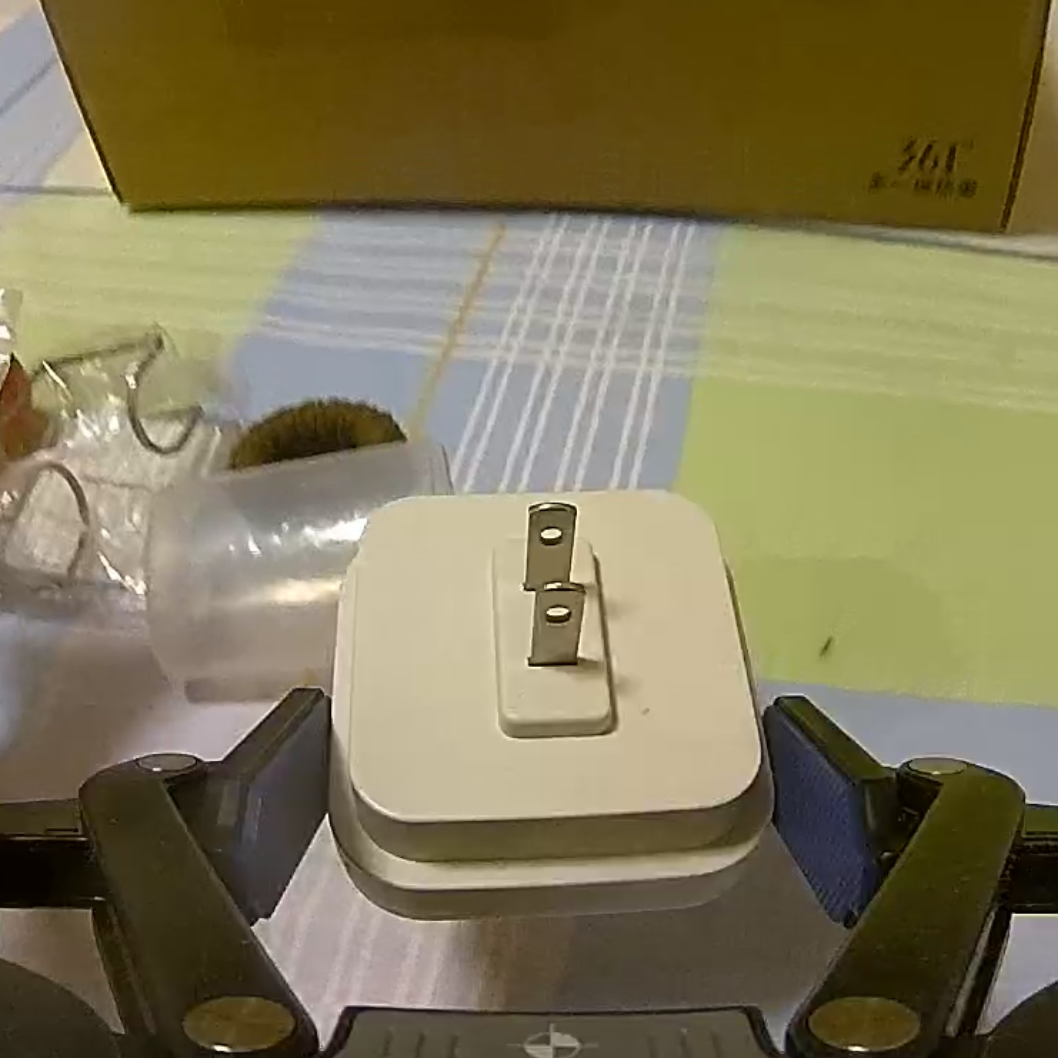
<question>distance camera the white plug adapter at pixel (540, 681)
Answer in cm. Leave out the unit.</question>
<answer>12.4</answer>
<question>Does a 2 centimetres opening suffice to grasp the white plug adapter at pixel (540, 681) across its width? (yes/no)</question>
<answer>No.</answer>
